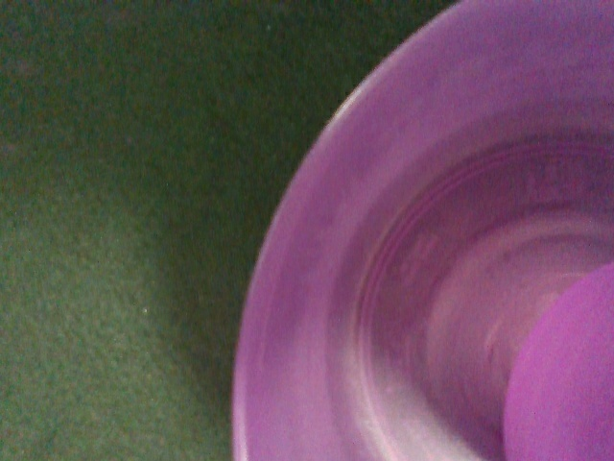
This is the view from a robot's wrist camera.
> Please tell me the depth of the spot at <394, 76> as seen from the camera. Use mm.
Its depth is about 80 mm.
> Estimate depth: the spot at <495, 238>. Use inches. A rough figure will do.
Its depth is about 5 in.
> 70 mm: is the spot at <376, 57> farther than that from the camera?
yes
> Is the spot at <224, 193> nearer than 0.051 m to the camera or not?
no
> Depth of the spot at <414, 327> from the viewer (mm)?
Its depth is about 117 mm.
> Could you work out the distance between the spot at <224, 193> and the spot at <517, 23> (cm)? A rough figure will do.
Around 6 cm, point to point.
